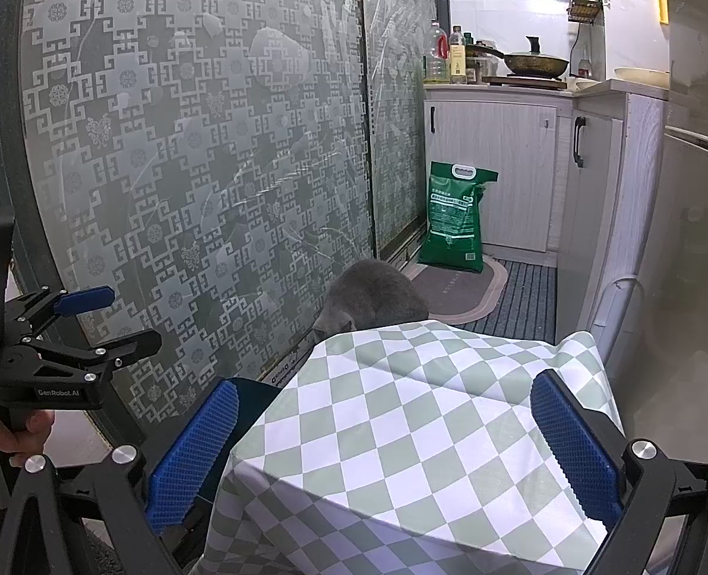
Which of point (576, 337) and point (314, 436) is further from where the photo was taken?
point (576, 337)

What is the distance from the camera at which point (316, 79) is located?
2.460ft

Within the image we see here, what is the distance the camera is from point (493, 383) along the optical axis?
296mm

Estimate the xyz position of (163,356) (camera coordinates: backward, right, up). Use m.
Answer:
(-0.540, -0.319, -0.116)

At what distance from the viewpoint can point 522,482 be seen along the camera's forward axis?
0.213 m

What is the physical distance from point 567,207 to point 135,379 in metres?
1.314

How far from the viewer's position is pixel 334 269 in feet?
3.272

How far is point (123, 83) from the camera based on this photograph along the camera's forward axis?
37.2cm

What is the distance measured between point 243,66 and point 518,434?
68.9 centimetres

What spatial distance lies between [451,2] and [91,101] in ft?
6.013

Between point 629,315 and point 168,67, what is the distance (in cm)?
80.6

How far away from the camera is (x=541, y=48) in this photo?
1.311 metres

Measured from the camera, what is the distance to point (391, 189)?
1314mm

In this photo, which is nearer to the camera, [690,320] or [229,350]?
[690,320]

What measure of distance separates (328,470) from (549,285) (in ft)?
4.207

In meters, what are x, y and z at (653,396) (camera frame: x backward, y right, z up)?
(-0.305, 0.346, -0.135)

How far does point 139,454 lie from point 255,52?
705 millimetres

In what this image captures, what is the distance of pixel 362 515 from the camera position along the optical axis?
0.206 meters

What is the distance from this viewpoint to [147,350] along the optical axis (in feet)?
0.678

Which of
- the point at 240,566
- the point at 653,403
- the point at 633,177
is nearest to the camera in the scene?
the point at 240,566

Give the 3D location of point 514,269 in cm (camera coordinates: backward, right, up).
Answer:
(-139.3, 65.5, 6.9)

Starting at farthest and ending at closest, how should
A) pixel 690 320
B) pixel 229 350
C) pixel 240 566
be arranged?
pixel 229 350 → pixel 240 566 → pixel 690 320
